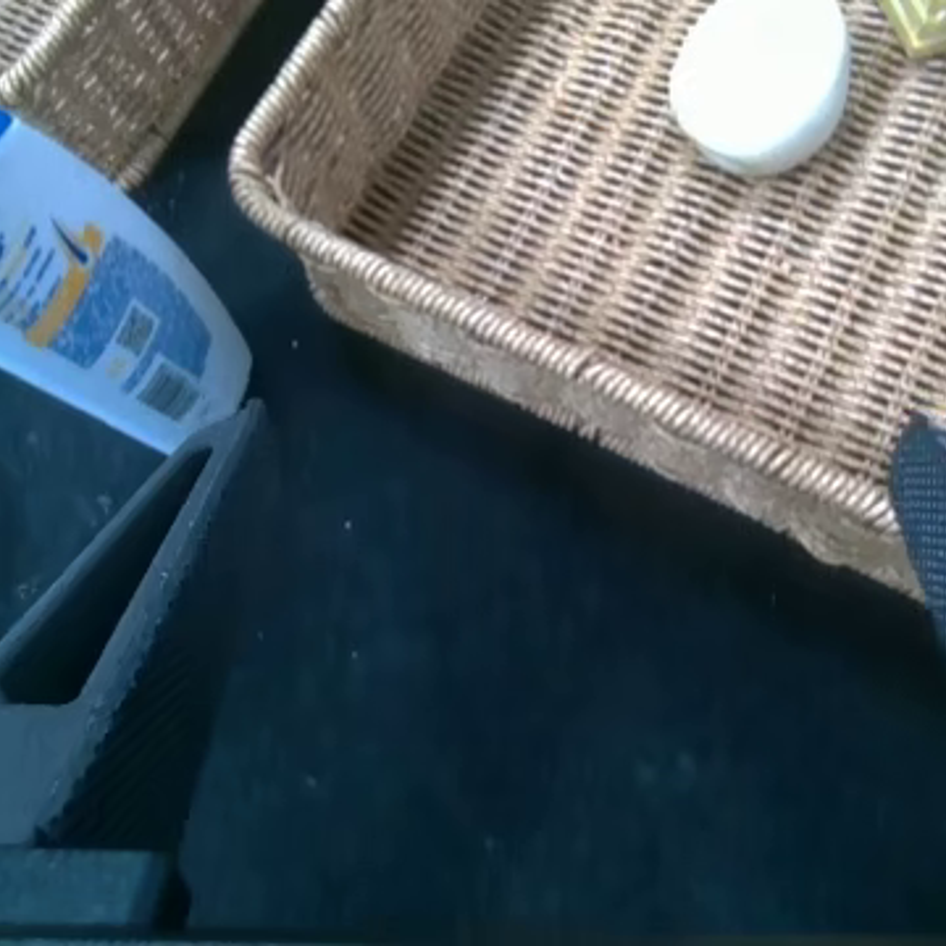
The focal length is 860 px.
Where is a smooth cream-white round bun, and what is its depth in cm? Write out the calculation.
Position in the image: (763, 74)
Edge pixels: (671, 88), (847, 88)
Span in the image = 847 - 671 = 176 px
True span ≈ 5.6 cm
Depth = focal length × true span / span in the image = 860 × 5.6 / 176 = 27.4 cm
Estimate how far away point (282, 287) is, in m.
0.327
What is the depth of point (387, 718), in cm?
27.9
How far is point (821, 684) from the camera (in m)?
0.259
